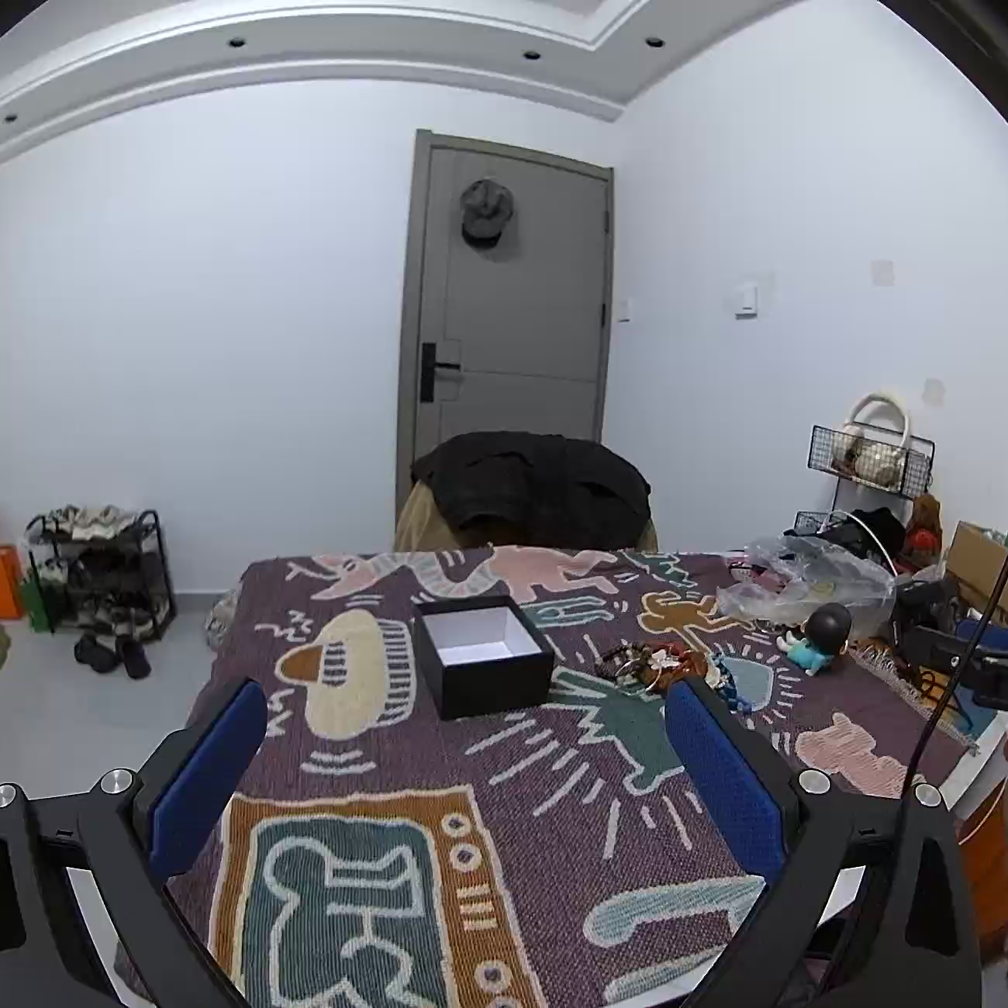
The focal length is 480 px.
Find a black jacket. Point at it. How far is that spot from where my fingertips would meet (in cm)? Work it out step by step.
Where the fingertips would meet: pixel (462, 663), depth: about 13.1 cm
Black jacket: pixel (568, 495), depth: about 92.3 cm
Ahead = object depth - fingertip depth = 92.3 - 13.1 = 79.2 cm
Right of the fingertips: about 20.8 cm
Down from the fingertips: about -12.2 cm
Distance = sqrt(ahead^2 + right^2 + down^2) = sqrt(79.2^2 + 20.8^2 + (-12.2)^2) = 82.8 cm
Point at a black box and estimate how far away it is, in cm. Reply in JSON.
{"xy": [465, 673], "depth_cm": 38.6}
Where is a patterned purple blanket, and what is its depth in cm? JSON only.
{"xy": [391, 855], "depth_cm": 25.9}
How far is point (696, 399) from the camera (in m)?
1.374
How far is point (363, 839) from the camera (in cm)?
26.9
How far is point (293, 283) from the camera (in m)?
1.537
